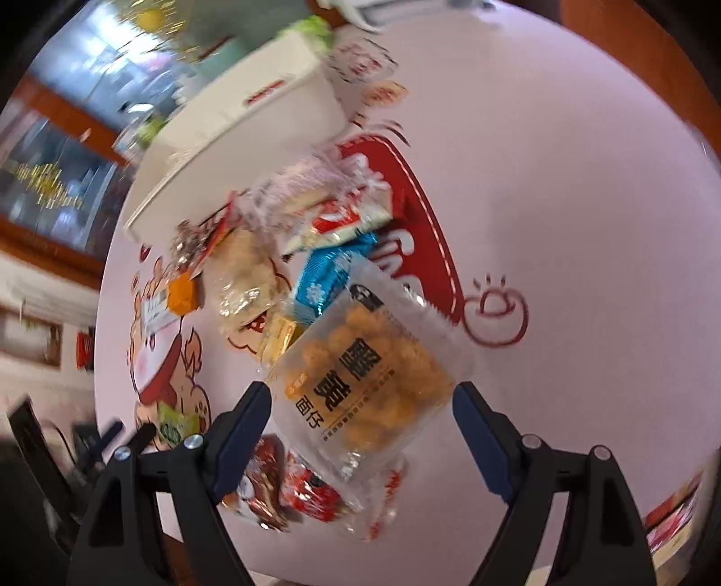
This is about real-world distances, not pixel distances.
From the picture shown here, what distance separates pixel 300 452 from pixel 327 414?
0.141ft

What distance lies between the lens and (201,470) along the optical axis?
6.1 cm

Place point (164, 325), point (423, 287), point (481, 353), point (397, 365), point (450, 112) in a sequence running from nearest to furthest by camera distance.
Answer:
point (397, 365) → point (481, 353) → point (423, 287) → point (450, 112) → point (164, 325)

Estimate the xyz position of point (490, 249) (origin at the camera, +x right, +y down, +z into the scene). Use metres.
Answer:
(0.086, -0.041, 0.167)

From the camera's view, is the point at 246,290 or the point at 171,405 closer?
the point at 246,290

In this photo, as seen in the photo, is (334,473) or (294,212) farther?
(294,212)

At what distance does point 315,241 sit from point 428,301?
82 mm

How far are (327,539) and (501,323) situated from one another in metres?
0.20

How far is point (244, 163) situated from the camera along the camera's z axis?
0.23 m

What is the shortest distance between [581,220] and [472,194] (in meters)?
0.09

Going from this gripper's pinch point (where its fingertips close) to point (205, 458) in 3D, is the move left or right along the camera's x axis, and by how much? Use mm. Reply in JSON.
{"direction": "left", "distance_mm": 49}

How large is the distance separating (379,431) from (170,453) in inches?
3.76

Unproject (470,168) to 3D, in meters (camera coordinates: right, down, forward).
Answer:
(0.086, -0.112, 0.185)

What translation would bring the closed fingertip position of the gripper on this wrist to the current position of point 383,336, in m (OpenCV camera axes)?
(0.010, -0.023, 0.004)

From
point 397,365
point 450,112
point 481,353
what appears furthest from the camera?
point 450,112

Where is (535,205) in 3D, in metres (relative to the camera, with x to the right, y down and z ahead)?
(0.126, -0.076, 0.161)

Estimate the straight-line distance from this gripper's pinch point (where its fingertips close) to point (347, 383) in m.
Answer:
0.009

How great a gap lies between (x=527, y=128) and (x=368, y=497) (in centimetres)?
32.5

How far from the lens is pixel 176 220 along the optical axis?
0.872ft

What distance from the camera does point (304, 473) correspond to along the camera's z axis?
0.475 feet

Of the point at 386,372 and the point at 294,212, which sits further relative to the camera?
the point at 294,212

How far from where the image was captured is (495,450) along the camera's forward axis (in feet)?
0.23

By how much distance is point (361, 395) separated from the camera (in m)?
0.13

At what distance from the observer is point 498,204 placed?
0.562 ft

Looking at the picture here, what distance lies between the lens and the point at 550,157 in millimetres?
162

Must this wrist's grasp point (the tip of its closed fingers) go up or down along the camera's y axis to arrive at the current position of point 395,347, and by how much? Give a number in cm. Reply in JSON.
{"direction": "up", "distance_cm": 1.9}

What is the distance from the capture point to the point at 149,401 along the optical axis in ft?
0.88
